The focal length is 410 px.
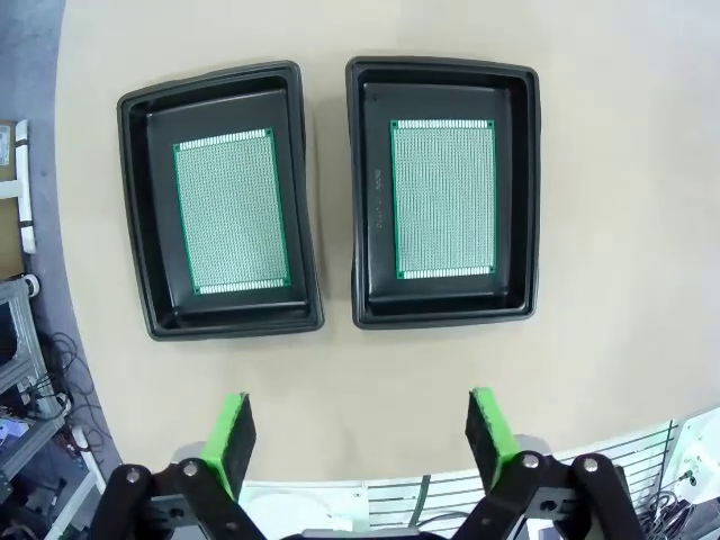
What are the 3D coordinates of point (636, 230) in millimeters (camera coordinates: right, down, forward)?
(251, -41, 307)

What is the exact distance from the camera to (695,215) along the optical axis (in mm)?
305

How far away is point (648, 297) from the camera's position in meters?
0.324

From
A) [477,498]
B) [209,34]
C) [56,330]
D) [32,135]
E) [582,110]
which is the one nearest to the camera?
[209,34]

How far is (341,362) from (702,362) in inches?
16.73

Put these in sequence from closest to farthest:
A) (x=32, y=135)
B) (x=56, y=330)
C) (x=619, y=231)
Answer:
(x=619, y=231), (x=32, y=135), (x=56, y=330)

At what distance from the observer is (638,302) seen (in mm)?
325

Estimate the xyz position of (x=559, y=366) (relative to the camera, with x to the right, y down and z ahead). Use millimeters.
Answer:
(184, 84, 337)

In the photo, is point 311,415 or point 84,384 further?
point 84,384

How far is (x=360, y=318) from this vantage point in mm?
287

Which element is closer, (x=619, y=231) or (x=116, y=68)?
(x=116, y=68)

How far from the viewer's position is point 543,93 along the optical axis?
0.277m

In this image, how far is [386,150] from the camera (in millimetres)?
285

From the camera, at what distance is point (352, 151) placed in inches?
10.07

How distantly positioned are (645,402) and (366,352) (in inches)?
12.72

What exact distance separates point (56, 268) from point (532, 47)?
1.503m

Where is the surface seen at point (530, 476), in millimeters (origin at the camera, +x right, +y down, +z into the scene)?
(42, 50, 86)

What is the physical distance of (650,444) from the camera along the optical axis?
1.773 ft

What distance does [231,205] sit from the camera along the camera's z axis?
0.954ft

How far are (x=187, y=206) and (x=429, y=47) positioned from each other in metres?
0.220

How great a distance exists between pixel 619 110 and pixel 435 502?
1.860ft

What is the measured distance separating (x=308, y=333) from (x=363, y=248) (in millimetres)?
85

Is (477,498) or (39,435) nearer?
(477,498)
